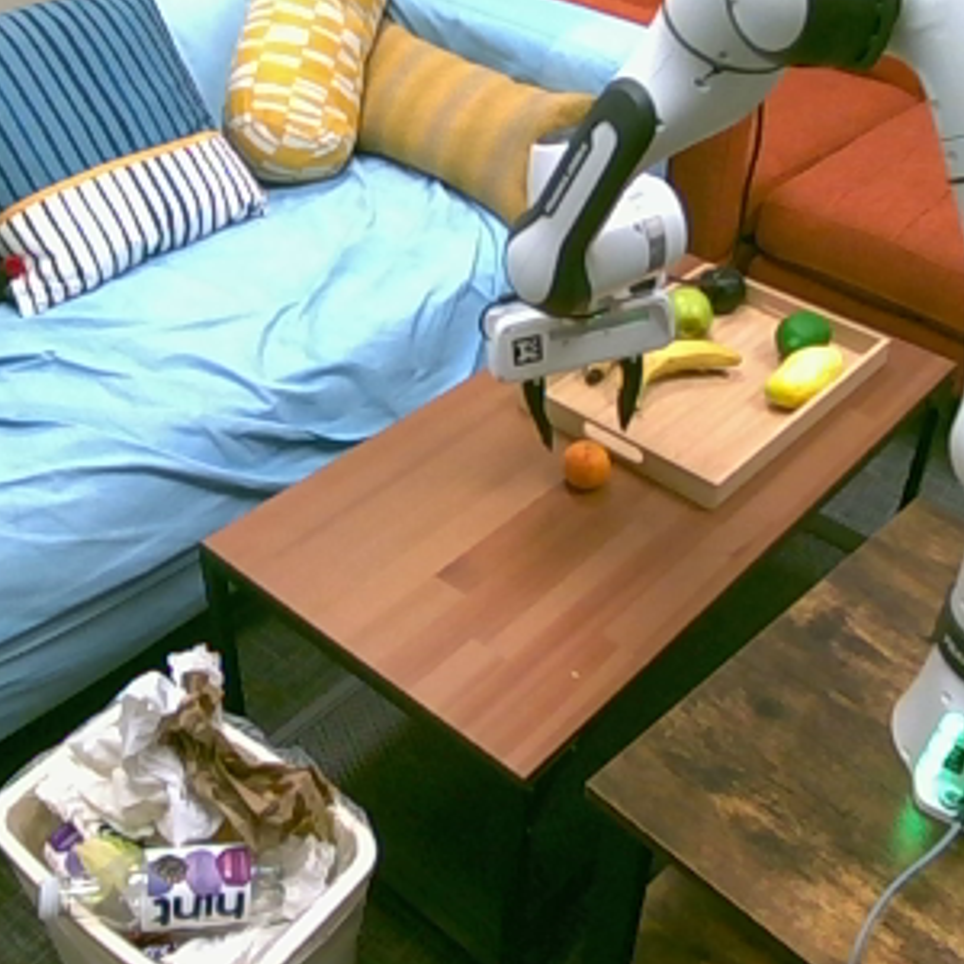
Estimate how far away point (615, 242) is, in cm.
113.7
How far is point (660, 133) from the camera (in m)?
1.00
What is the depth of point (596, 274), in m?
1.13
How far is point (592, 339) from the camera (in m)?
1.32
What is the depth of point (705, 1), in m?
0.93
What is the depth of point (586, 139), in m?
1.04
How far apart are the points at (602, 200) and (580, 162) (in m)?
0.04
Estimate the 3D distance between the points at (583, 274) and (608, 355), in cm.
23.4
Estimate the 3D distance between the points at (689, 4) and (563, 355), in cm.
45.7
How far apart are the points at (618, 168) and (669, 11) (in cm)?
12.7
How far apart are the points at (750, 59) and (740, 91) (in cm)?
3.4
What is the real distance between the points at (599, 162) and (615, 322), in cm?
31.3
